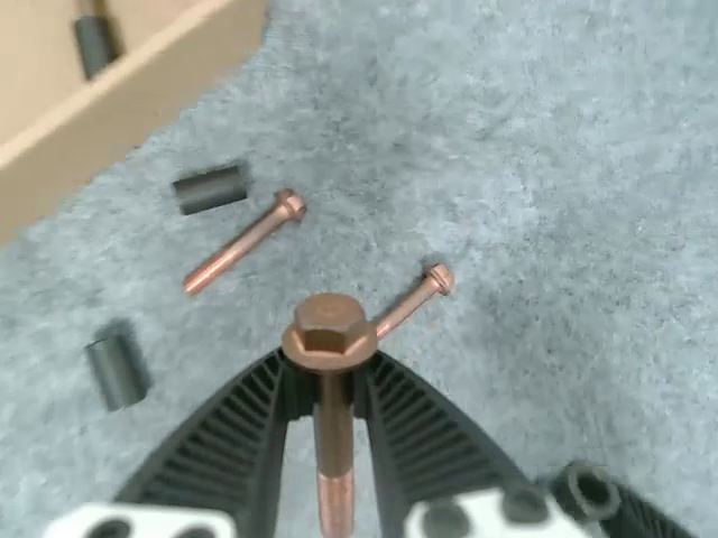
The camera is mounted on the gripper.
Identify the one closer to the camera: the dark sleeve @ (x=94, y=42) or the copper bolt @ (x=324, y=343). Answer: the copper bolt
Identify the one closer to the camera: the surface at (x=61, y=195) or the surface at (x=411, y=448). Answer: the surface at (x=411, y=448)
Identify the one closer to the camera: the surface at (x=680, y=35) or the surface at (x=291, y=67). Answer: the surface at (x=291, y=67)
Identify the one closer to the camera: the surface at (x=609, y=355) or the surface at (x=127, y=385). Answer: the surface at (x=127, y=385)
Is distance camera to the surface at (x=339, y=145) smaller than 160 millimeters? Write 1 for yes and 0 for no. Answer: 0
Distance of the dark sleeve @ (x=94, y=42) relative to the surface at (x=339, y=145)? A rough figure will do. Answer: 128 millimeters
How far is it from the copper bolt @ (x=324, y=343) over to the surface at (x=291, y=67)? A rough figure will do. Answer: 210 millimeters
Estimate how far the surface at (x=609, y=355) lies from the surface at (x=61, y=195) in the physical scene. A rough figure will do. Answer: 324 millimeters
